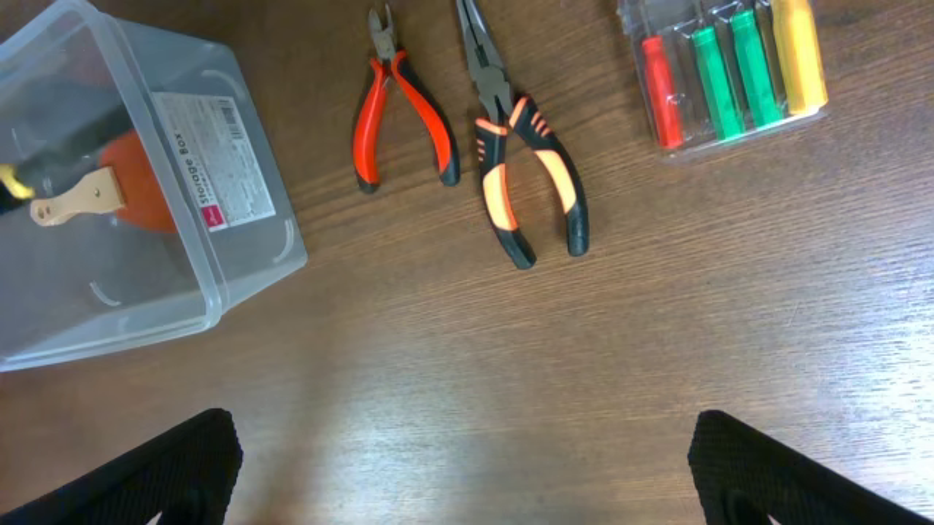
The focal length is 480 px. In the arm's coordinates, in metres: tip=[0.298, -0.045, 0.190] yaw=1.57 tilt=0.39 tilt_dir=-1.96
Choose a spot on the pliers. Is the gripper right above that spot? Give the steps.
Pliers: at (390, 63)
Where the gripper would land: (584, 236)
Gap right in the image ≈ -0.119 m
Gap up in the image ≈ 0.094 m
Image right, in the arm's axes = (cos(yaw), sin(yaw)) = (cos(1.57), sin(1.57)) = (0.001, 1.000)
Image up, in the arm's axes = (-sin(yaw), cos(yaw)) = (-1.000, 0.001)
Move = gap right * image right + gap up * image up = -0.119 * (0.001, 1.000) + 0.094 * (-1.000, 0.001) = (-0.094, -0.119) m
Target = tip + move = (0.298, -0.045) + (-0.094, -0.119) = (0.204, -0.164) m
Length of the move = sqrt((-0.094)^2 + (-0.119)^2) = 0.152 m
Lined up (within 0.02 m)? 0.152 >= 0.02, so no
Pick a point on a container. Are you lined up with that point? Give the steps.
Container: at (727, 51)
Where the gripper would land: (584, 236)
Gap right in the image ≈ 0.058 m
Gap up in the image ≈ 0.092 m
Image right, in the arm's axes = (cos(yaw), sin(yaw)) = (cos(1.57), sin(1.57)) = (0.001, 1.000)
Image up, in the arm's axes = (-sin(yaw), cos(yaw)) = (-1.000, 0.001)
Move = gap right * image right + gap up * image up = 0.058 * (0.001, 1.000) + 0.092 * (-1.000, 0.001) = (-0.092, 0.058) m
Target = tip + move = (0.298, -0.045) + (-0.092, 0.058) = (0.206, 0.013) m
Length of the move = sqrt((-0.092)^2 + 0.058^2) = 0.109 m
Lined up (within 0.02 m)? 0.109 >= 0.02, so no
